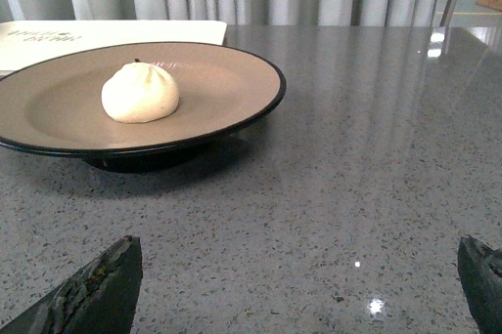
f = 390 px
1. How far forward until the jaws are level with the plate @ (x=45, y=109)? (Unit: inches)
8.1 inches
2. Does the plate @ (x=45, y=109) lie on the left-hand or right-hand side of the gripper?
Left
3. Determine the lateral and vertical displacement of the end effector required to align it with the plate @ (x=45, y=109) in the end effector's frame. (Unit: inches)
6.9 inches to the left, 1.9 inches down
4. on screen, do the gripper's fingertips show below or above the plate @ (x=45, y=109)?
Below
